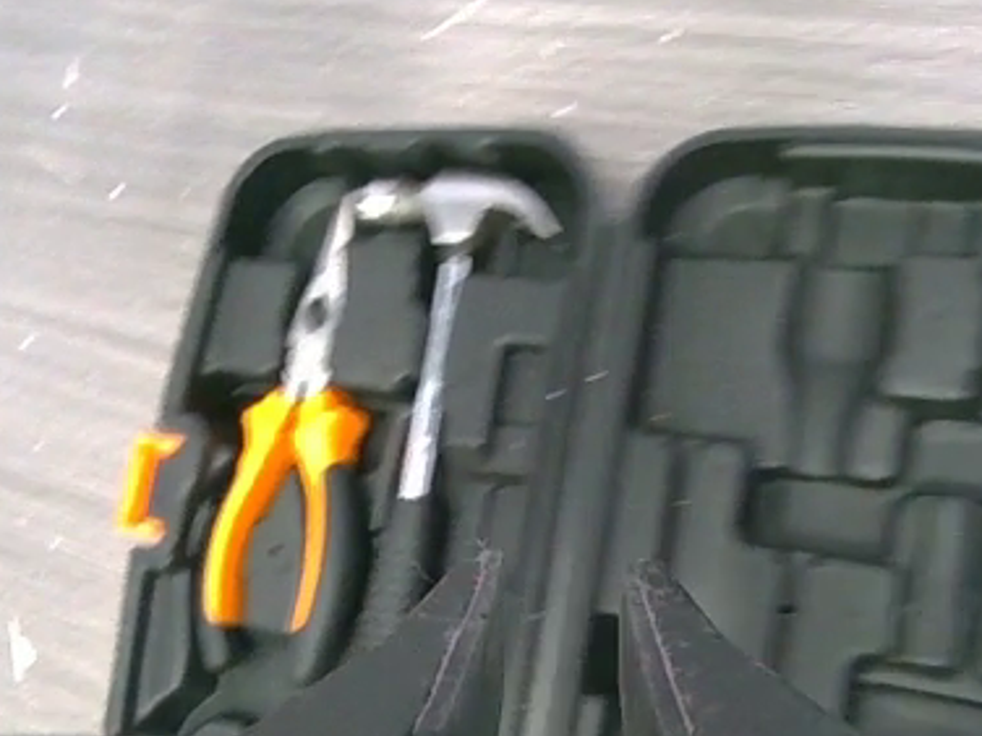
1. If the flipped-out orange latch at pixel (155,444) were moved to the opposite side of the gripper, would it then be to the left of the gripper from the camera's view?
no
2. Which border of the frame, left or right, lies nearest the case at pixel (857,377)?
right
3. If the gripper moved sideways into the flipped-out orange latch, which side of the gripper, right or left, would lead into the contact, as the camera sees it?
left
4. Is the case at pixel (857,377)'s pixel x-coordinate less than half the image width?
no
